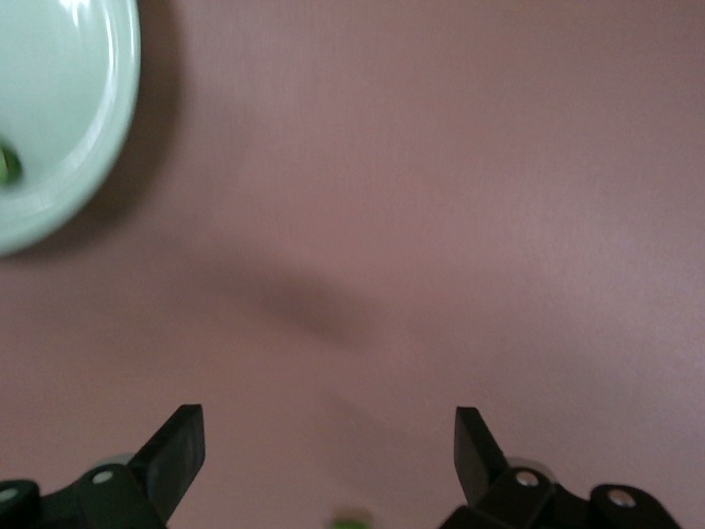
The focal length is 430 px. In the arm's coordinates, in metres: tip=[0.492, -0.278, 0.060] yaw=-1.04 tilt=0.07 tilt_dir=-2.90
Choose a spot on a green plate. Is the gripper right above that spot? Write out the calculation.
Green plate: at (69, 52)
Spot straight below the gripper: (339, 364)
Error right in the picture ≈ -0.125 m
Error up in the picture ≈ 0.159 m
Picture right, in the arm's axes = (cos(yaw), sin(yaw)) = (cos(-1.04), sin(-1.04)) = (0.506, -0.862)
Picture up, in the arm's axes = (-sin(yaw), cos(yaw)) = (0.862, 0.506)
Move = error right × picture right + error up × picture up = -0.125 × (0.506, -0.862) + 0.159 × (0.862, 0.506) = (0.074, 0.188) m
New position = tip + move = (0.492, -0.278) + (0.074, 0.188) = (0.566, -0.090) m
Length of the move = √(0.074² + 0.188²) = 0.202 m
Lined up (within 0.02 m)? 0.202 ≥ 0.02, so no
